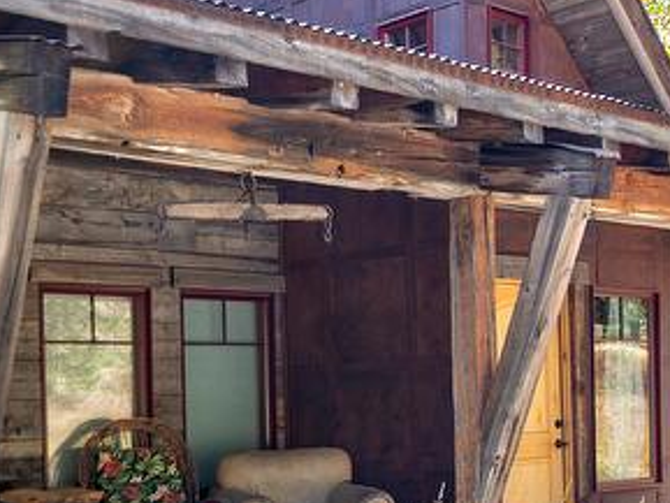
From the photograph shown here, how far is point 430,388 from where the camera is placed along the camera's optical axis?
7744 millimetres

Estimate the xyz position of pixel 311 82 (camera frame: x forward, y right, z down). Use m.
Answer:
(4.99, -0.09, -0.66)

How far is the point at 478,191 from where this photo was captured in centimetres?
608

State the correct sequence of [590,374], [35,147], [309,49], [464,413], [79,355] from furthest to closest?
1. [590,374]
2. [79,355]
3. [464,413]
4. [309,49]
5. [35,147]

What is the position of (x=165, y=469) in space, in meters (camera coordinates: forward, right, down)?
(7.18, -0.96, 1.24)

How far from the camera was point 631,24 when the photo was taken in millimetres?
9529

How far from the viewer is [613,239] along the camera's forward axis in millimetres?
9447

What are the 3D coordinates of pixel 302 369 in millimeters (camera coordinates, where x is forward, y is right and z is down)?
(8373, -219, 773)

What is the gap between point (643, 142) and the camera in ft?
21.1

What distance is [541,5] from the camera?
9.58 metres

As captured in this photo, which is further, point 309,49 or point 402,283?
point 402,283

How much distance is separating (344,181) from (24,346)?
2.34 meters

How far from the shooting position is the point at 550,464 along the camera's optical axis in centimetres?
883

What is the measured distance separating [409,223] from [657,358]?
2944mm

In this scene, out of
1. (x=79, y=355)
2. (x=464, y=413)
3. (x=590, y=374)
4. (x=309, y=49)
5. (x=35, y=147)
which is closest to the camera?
(x=35, y=147)

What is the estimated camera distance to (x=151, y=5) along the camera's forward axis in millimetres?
4060

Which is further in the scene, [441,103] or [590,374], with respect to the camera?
[590,374]

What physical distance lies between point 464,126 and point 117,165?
2458mm

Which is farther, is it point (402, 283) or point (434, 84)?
point (402, 283)

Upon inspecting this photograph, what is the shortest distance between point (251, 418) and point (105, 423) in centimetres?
127

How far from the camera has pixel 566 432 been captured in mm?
8930

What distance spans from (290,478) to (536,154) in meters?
2.52

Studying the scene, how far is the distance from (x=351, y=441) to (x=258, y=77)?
359 centimetres
